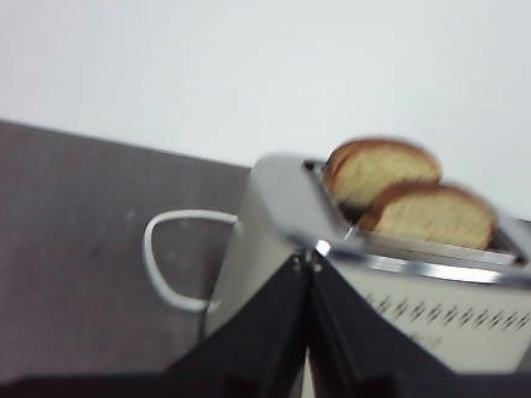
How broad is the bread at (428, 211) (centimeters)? 4.1
